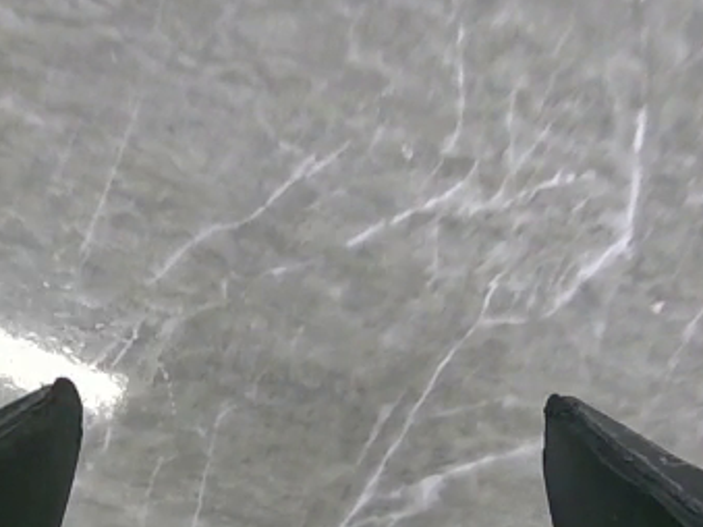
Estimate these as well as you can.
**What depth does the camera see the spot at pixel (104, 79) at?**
40.0 cm

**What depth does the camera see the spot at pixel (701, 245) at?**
50.8 cm

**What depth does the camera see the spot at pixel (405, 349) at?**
41.8 cm

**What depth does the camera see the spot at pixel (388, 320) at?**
41.9 cm

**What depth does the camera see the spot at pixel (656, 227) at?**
49.9 cm

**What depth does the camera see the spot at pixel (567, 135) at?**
49.3 cm

